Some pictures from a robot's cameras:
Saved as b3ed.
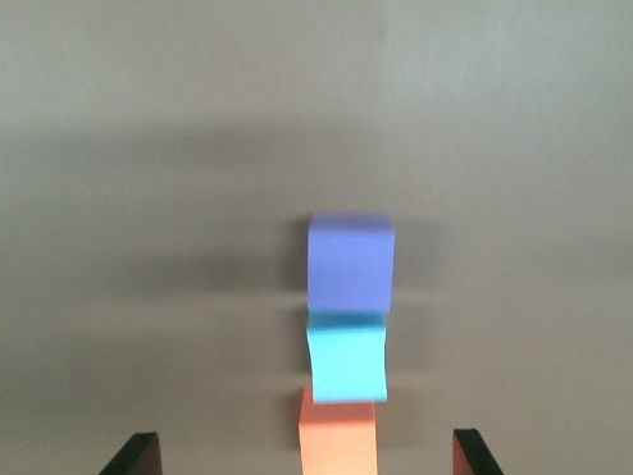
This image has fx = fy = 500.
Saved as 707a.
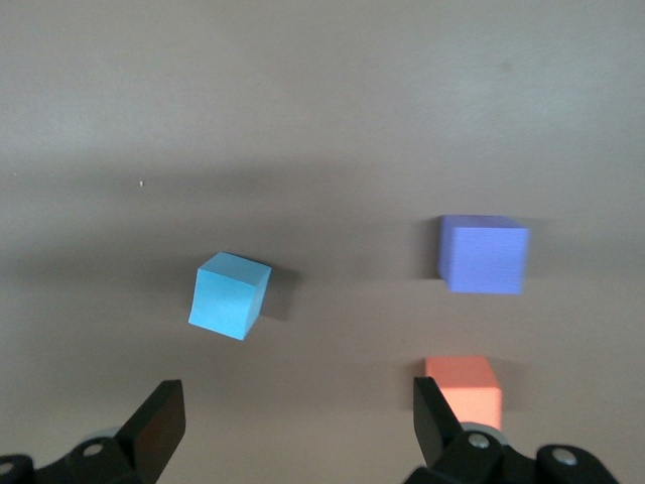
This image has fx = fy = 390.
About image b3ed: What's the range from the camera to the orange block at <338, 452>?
It's about 39.6cm away.
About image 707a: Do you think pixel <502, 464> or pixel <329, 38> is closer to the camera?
pixel <502, 464>
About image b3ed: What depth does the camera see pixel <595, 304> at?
Approximately 41.1cm.
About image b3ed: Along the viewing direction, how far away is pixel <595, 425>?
Around 44.4cm.
